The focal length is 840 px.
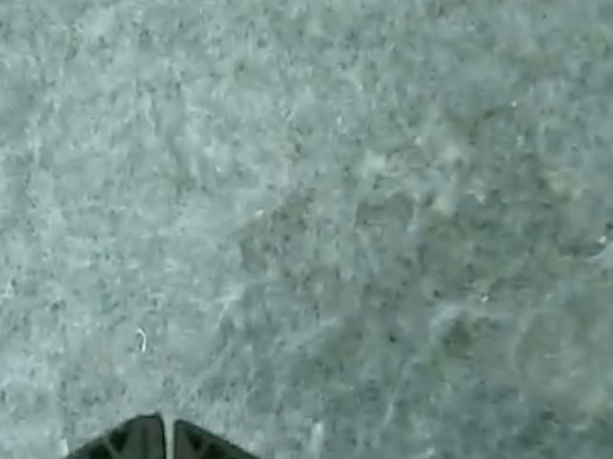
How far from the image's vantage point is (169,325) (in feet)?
0.587

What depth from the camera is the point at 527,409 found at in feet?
0.602

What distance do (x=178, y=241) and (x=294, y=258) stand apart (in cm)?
2.6

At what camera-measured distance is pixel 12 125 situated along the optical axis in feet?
0.600

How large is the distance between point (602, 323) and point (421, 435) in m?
0.046

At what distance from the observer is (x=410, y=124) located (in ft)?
0.631

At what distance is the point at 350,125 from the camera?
7.52 inches

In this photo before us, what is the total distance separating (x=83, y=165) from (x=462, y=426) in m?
0.099

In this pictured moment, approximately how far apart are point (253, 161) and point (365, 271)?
0.034 metres

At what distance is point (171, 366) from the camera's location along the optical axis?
17.7 centimetres

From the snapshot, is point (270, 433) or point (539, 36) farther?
point (539, 36)

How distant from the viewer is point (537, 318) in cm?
18.8

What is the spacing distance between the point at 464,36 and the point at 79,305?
10.4 centimetres

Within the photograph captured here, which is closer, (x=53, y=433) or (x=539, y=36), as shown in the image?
(x=53, y=433)

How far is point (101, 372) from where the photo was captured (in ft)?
0.576

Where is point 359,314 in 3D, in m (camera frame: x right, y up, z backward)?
(0.011, -0.018, -0.184)

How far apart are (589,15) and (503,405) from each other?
0.089 meters

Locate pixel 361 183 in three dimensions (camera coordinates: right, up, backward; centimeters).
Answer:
(1.2, 1.0, -18.9)

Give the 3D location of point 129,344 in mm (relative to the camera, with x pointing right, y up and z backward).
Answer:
(-38, -25, -177)

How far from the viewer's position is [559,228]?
0.629 feet
